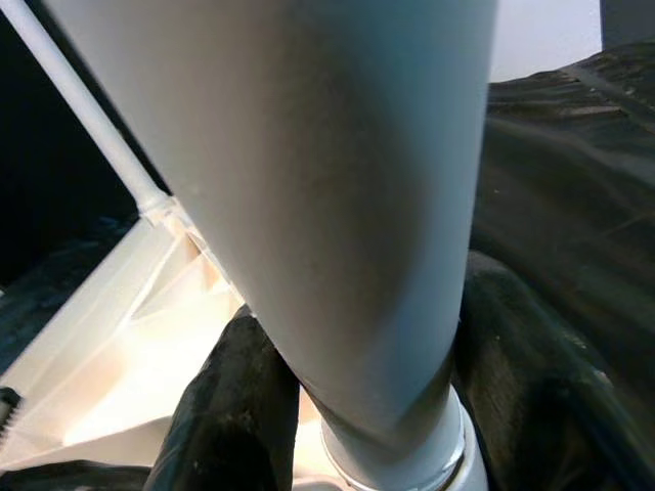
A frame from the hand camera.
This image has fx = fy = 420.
Of point (465,466) and point (272,388), the one sitting further away is point (465,466).
The distance from the camera to point (362,64) is forty-seven millimetres.
The straight-line distance between point (501,443) and point (465,466) is twenty-eight millimetres.
